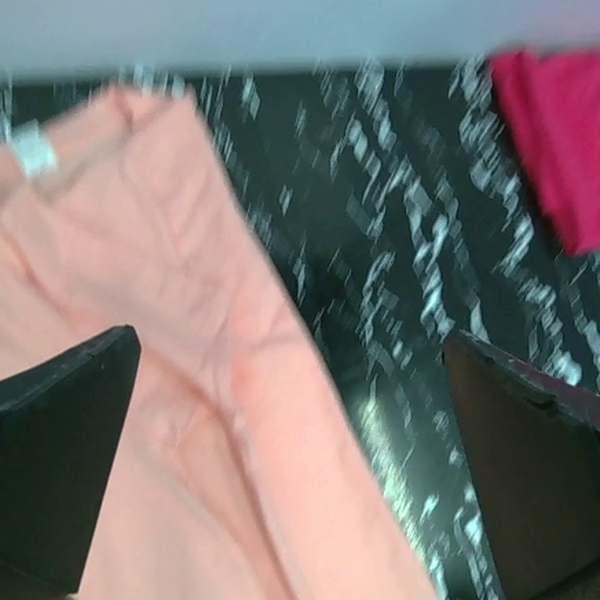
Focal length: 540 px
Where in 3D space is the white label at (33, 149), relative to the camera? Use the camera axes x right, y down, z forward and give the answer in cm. (-19.4, -9.3, 39.3)
